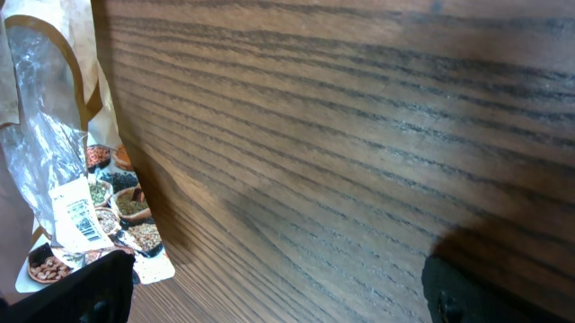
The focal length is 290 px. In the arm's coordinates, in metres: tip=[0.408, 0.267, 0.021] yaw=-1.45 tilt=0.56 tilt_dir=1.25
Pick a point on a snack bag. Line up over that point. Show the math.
Snack bag: pixel (70, 169)
Spot straight below the gripper: (318, 235)
Gap right in the picture: about -0.130 m
Gap up in the picture: about 0.018 m
Picture right, in the arm's axes = (cos(yaw), sin(yaw)) = (cos(-1.45), sin(-1.45)) = (0.121, -0.993)
Picture up, in the arm's axes = (-sin(yaw), cos(yaw)) = (0.993, 0.121)
Move = gap right * picture right + gap up * picture up = -0.130 * (0.121, -0.993) + 0.018 * (0.993, 0.121) = (0.002, 0.131) m
New position = tip + move = (0.408, 0.267) + (0.002, 0.131) = (0.410, 0.398) m
Length of the move = sqrt(0.002^2 + 0.131^2) = 0.131 m
Lined up before the move (within 0.02 m)? 0.131 >= 0.02, so no
